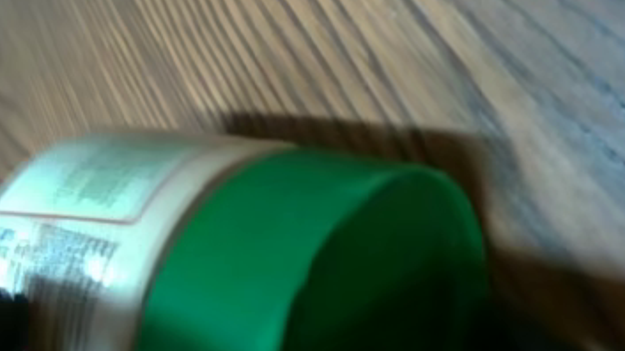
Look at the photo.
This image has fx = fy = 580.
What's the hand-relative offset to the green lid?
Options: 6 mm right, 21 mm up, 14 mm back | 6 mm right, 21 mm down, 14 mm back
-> 6 mm right, 21 mm up, 14 mm back
